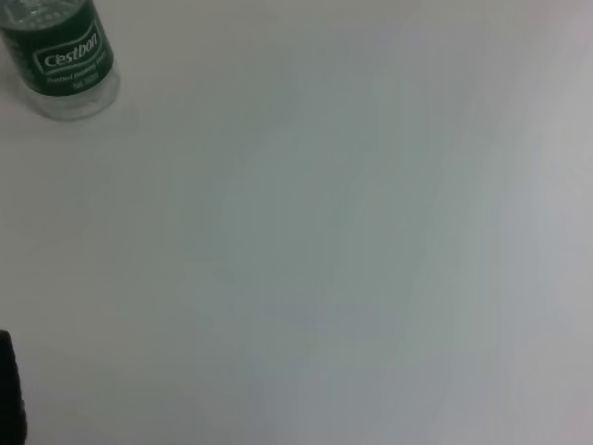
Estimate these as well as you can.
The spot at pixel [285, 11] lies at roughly 19.6 in from the camera.
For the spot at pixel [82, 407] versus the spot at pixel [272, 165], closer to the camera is the spot at pixel [82, 407].
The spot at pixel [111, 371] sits 13.5 in from the camera.
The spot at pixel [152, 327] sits 14.0 in from the camera.
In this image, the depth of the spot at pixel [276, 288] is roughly 14.4 in.
